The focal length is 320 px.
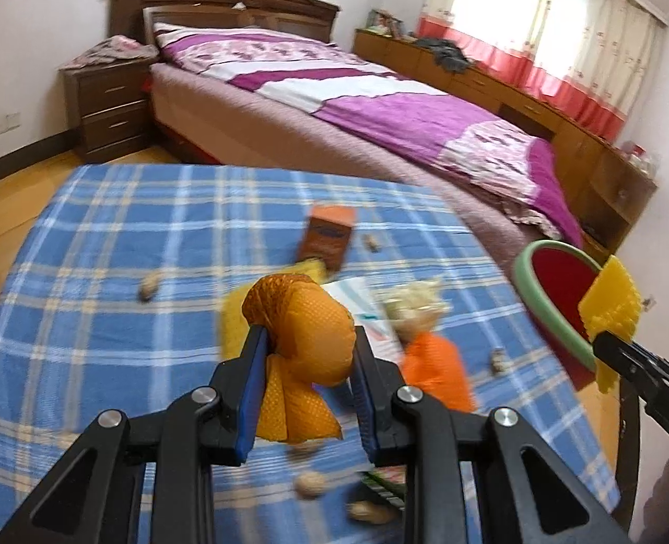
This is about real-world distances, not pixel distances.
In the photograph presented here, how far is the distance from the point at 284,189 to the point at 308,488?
0.34 metres

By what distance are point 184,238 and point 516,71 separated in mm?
3456

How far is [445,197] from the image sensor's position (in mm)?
788

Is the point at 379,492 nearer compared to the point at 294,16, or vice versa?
the point at 379,492

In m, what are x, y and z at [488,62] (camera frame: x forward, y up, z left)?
(2.503, 2.093, -1.637)

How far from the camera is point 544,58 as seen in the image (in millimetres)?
2111

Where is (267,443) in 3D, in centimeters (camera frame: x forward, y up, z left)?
(18.1, -11.0, 4.1)

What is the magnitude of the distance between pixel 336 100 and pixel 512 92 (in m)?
2.35

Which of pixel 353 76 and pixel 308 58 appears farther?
pixel 308 58

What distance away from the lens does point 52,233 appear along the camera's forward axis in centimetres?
23.3

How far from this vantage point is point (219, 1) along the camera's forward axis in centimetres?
141.2

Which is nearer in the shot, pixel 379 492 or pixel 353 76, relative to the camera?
pixel 379 492

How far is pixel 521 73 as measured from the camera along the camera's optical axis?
229.4 centimetres

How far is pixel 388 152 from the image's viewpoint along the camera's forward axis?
2.826 ft

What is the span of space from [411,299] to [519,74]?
10.916 ft

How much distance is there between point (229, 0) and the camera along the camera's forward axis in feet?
4.78

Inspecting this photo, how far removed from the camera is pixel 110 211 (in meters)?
0.28
